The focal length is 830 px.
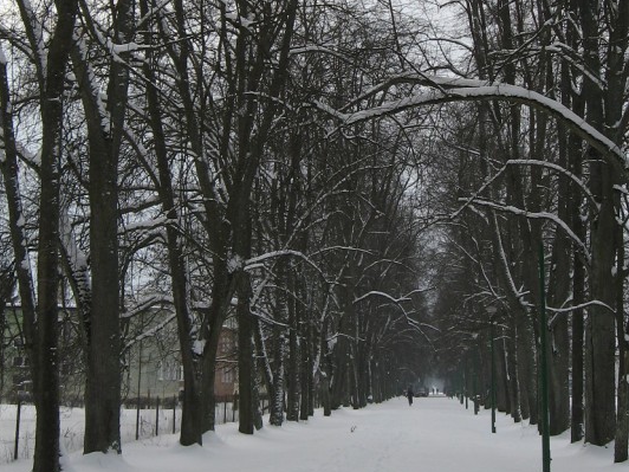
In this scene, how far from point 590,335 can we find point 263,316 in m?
9.39

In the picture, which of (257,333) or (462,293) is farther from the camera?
(462,293)

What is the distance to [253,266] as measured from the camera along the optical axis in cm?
1839

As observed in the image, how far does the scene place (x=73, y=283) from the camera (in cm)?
1387

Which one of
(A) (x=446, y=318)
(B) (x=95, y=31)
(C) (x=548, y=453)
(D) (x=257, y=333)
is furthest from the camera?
(A) (x=446, y=318)

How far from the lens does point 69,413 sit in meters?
24.1

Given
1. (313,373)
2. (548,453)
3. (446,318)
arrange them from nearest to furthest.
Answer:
(548,453) < (313,373) < (446,318)

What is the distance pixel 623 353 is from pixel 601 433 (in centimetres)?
234

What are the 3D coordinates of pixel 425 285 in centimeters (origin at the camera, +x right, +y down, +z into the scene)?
(733, 329, 5500)

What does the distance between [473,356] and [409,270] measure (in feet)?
32.1

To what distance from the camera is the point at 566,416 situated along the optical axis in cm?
2343

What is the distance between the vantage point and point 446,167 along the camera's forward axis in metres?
25.4

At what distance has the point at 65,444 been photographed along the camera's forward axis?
22.8m

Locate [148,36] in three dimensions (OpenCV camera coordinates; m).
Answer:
(-2.68, -3.24, 13.71)

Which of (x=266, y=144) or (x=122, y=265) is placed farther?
(x=266, y=144)

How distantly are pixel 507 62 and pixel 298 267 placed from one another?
1780cm

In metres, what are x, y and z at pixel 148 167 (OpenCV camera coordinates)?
(-3.23, -1.34, 16.49)

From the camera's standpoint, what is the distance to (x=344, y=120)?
1126cm

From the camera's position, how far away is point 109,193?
13.1 m

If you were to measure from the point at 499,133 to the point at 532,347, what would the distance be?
11.1 metres

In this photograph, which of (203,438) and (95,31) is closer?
(95,31)

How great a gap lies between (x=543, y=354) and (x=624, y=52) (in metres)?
5.55

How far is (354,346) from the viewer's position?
50.7m
